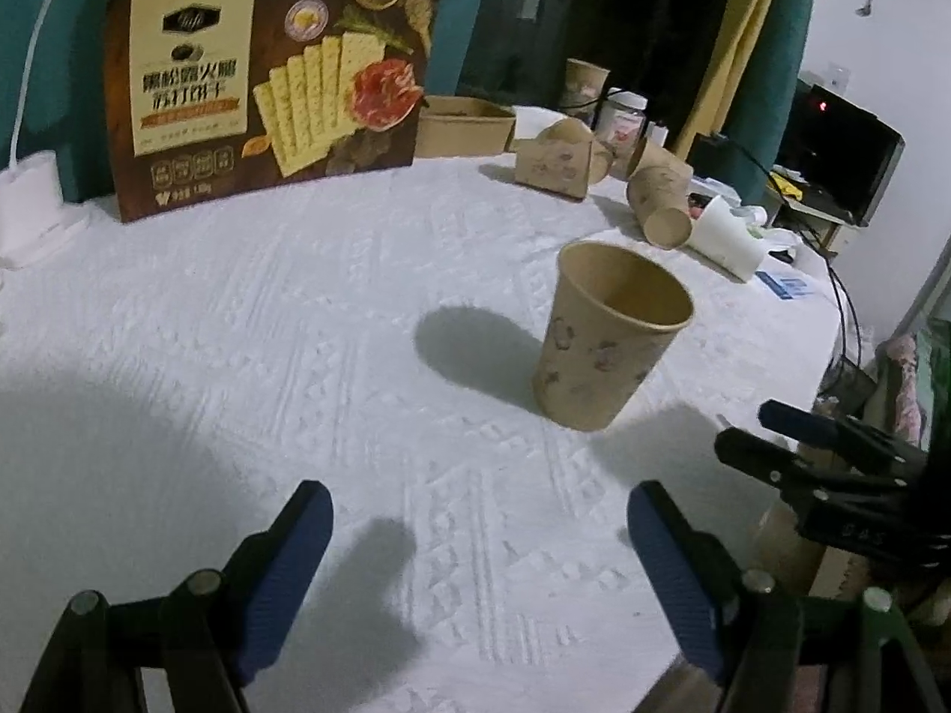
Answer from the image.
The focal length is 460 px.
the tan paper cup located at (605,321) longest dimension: 10.2 cm
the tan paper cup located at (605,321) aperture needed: 5.8 cm
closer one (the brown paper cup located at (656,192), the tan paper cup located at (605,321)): the tan paper cup
